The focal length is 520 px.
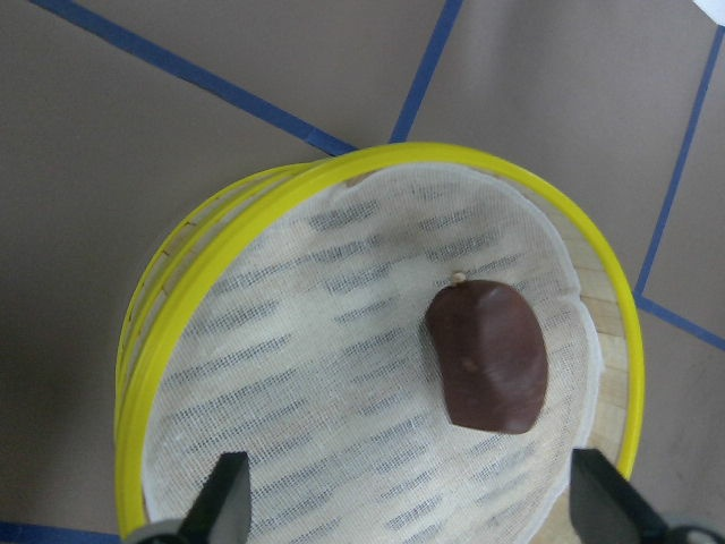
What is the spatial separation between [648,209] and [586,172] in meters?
0.07

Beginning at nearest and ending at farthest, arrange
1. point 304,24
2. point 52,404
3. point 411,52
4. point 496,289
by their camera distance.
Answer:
point 496,289 < point 52,404 < point 304,24 < point 411,52

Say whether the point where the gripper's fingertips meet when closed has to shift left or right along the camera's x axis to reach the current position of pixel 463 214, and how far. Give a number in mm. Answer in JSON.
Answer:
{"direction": "right", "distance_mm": 29}

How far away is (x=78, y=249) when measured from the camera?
9.74 inches

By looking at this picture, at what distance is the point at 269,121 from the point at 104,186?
0.09 m

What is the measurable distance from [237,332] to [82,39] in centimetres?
16.1

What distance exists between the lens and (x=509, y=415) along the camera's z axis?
0.22 meters

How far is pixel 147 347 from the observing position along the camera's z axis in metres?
0.16

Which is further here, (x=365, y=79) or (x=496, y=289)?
(x=365, y=79)

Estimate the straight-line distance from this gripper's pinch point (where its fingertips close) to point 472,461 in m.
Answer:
0.10

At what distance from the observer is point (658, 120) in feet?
1.33

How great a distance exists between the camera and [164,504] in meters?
0.18

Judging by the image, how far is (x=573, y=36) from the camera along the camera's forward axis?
1.188 feet

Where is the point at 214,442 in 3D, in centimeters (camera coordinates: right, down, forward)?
(-5.6, 6.3, 19.3)

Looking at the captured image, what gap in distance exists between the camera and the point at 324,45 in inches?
11.36

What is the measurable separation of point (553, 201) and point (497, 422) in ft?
0.31

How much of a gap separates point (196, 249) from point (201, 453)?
0.246ft

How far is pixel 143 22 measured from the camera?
0.25 metres

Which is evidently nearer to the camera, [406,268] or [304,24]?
[406,268]

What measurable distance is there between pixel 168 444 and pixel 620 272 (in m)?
0.19

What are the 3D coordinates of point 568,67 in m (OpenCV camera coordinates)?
(0.139, -0.141, 0.362)

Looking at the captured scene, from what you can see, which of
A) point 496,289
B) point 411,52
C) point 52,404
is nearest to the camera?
point 496,289

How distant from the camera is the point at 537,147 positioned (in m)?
0.36

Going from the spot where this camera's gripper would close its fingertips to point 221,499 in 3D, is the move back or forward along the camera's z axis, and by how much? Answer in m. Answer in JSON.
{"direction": "back", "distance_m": 0.040}

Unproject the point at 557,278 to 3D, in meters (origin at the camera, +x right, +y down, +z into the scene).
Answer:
(0.089, 0.003, 0.245)

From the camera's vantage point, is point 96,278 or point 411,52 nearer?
point 96,278

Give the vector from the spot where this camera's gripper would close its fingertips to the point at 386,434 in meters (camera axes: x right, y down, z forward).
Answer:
(-0.003, 0.013, 0.067)
